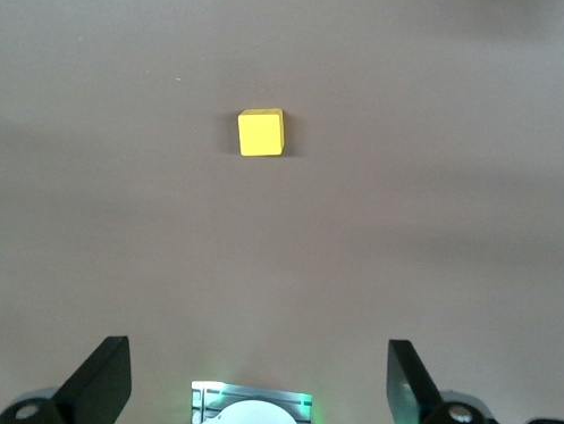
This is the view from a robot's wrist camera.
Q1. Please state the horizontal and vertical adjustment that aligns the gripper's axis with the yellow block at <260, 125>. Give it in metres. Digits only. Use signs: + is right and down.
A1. -0.023, -0.094

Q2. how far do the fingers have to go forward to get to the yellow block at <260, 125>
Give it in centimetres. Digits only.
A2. 37.3

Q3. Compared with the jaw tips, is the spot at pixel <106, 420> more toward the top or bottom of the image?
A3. bottom

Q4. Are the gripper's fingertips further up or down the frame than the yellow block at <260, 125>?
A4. down

